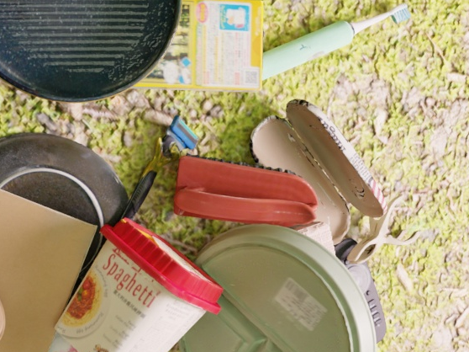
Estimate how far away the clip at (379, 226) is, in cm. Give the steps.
Edge pixels: (349, 263), (419, 231)
Actual size parallel to the image plane ≈ 8.9 cm
Size in pixels = √((419 - 349)² + (263 - 231)²) = 77 px
Focal length ≈ 770 px
Distance from the camera = focal length × actual size / size in pixels = 770 × 8.9 / 77 = 89.0 cm
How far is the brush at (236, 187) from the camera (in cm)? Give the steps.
Edge pixels: (175, 184), (317, 203)
Actual size parallel to the image plane ≈ 14.5 cm
Size in pixels = √((317 - 175)² + (203 - 184)²) = 143 px
Distance from the camera = focal length × actual size / size in pixels = 770 × 14.5 / 143 = 78.1 cm
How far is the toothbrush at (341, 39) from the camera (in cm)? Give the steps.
Edge pixels: (262, 67), (408, 7)
Actual size parallel to the image plane ≈ 16.9 cm
Size in pixels = √((408 - 262)² + (67 - 7)²) = 158 px
Distance from the camera = focal length × actual size / size in pixels = 770 × 16.9 / 158 = 82.4 cm
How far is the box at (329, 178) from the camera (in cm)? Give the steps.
Edge pixels: (270, 115), (372, 217)
Actual size parallel to the image plane ≈ 15.4 cm
Size in pixels = √((372 - 270)² + (217 - 115)²) = 144 px
Distance from the camera = focal length × actual size / size in pixels = 770 × 15.4 / 144 = 82.3 cm
